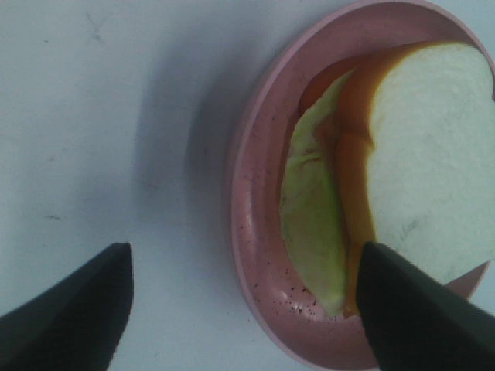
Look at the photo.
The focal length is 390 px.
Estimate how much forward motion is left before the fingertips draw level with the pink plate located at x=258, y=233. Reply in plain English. The forward distance from the fingertips along the approach axis to the pink plate located at x=258, y=233 is 8.0 cm.
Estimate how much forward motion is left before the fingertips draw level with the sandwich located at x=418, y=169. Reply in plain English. The forward distance from the fingertips along the approach axis to the sandwich located at x=418, y=169 is 7.8 cm.
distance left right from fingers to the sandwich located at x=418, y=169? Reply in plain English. Lining my fingers up with the sandwich located at x=418, y=169 takes a sideways move of 8.6 cm right.
